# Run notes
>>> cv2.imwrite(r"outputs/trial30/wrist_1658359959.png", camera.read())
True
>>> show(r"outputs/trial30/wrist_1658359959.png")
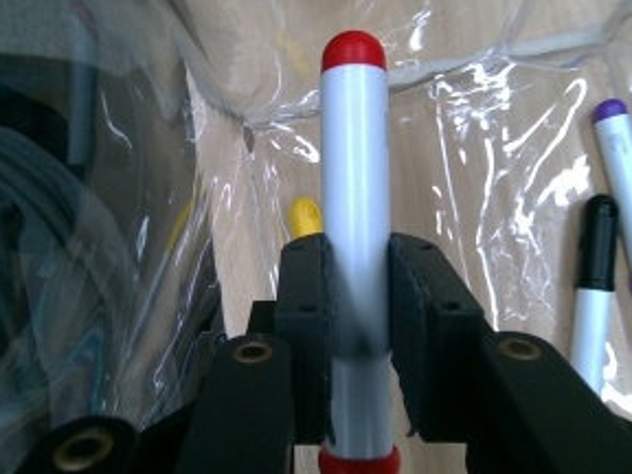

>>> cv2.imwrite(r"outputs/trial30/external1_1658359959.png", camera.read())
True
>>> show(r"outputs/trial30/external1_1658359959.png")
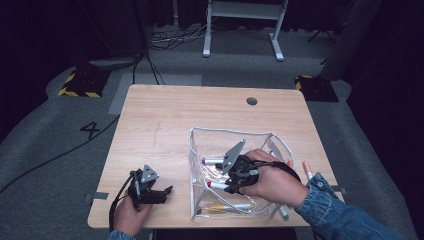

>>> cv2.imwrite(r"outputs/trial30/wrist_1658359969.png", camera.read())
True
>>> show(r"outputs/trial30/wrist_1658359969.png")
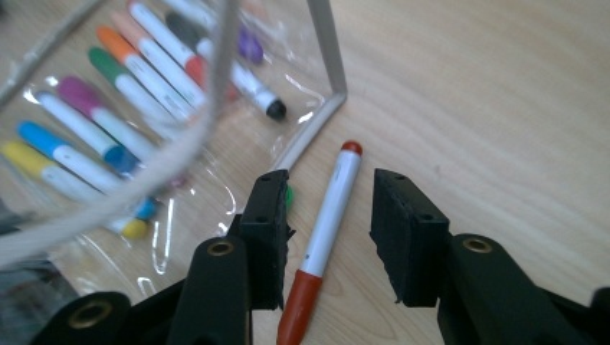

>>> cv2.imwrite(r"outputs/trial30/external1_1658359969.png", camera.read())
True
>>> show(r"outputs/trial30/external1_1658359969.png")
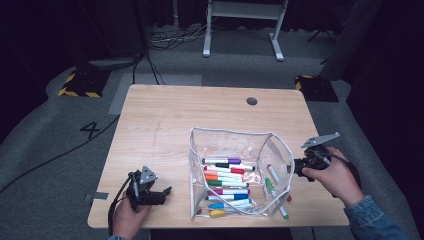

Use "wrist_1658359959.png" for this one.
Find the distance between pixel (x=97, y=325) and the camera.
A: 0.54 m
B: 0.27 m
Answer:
B
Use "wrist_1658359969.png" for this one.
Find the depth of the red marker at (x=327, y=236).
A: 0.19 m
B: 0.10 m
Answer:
A
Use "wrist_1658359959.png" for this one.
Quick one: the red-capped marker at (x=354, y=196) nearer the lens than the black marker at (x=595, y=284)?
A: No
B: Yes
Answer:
B
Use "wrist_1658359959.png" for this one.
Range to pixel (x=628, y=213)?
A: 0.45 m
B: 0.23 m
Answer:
B
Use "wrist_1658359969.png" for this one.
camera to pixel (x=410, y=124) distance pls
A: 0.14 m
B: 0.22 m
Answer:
B
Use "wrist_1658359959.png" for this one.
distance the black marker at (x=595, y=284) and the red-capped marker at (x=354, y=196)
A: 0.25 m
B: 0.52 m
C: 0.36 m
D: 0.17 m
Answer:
D
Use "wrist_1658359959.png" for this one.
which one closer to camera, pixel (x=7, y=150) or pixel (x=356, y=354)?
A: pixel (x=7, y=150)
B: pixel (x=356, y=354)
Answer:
B
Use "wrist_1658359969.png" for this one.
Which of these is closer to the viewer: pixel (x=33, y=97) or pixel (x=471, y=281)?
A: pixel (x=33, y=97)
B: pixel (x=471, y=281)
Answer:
B
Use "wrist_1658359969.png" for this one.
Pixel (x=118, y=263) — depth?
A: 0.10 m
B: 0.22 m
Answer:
B
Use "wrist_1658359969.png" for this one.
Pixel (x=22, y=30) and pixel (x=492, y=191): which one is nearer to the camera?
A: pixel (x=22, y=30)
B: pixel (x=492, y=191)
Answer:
B
